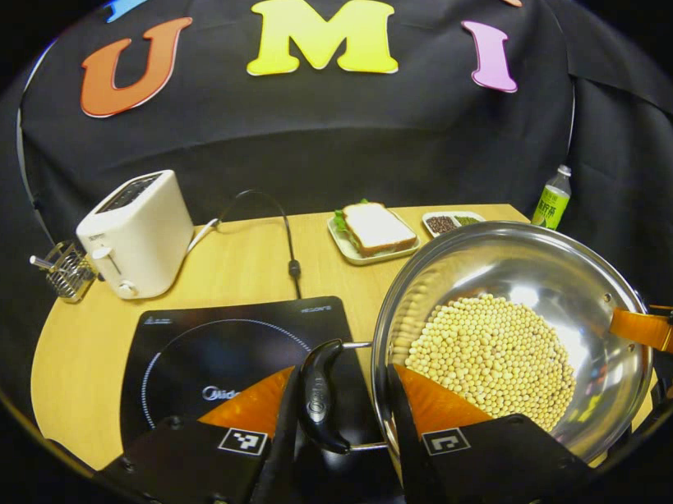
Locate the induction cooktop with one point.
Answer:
(214, 351)

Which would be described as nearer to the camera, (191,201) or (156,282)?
(156,282)

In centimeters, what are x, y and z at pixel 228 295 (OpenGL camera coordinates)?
(-16.4, -7.4, -36.7)

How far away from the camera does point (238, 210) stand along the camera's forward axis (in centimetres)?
59.7

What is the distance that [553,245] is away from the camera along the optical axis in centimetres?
20.1

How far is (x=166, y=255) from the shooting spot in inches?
14.60

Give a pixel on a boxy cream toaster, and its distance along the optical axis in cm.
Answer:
[139,232], 29.8 cm

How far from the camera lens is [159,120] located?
41.8 centimetres

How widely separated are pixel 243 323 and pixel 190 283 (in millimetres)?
188

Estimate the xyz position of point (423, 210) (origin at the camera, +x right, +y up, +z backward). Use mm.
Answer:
(202, 111, -582)

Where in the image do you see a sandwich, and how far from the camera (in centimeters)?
[377, 228], 45.9 centimeters

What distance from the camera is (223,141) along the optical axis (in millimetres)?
496

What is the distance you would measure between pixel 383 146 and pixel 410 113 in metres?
0.121

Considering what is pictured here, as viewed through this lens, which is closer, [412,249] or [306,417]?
[306,417]

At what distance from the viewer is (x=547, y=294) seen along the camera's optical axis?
21.3 centimetres

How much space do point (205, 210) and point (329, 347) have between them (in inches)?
22.12

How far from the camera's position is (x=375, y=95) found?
1.639ft

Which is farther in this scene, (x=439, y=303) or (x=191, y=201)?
(x=191, y=201)

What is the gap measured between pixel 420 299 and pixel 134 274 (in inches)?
15.45

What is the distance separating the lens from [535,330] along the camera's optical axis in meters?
0.197
